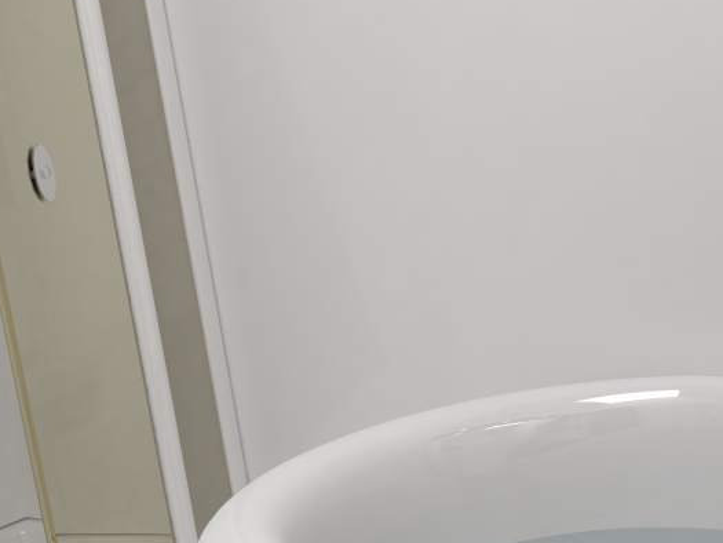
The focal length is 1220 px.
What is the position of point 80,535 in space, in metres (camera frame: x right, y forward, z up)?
(-0.54, 2.39, -0.51)

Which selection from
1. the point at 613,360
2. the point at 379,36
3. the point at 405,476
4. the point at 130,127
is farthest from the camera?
the point at 130,127

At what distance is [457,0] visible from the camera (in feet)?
7.13

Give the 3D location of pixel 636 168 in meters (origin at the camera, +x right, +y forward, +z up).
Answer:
(0.46, 2.01, 0.17)

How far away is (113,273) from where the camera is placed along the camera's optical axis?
245 cm

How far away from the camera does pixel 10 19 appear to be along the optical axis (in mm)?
2317

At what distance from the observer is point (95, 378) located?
2.42m

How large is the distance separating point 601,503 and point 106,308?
3.49 ft

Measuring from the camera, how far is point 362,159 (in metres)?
2.37

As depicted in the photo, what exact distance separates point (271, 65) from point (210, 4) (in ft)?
0.66

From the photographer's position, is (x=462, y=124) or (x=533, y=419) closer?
(x=533, y=419)

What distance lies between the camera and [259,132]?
8.30 feet

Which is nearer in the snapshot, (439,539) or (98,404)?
(439,539)

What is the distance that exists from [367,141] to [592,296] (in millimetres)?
550

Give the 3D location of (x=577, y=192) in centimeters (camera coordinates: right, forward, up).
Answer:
(37, 209, 14)

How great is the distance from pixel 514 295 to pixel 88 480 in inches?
35.5

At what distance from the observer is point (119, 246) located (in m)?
2.47

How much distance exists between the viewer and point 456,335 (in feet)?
7.56

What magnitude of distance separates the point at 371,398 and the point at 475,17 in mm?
793

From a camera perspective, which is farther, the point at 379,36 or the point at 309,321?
the point at 309,321

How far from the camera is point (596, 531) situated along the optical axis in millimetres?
1918

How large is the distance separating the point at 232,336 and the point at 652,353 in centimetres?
101

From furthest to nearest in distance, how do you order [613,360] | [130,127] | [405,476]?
1. [130,127]
2. [613,360]
3. [405,476]
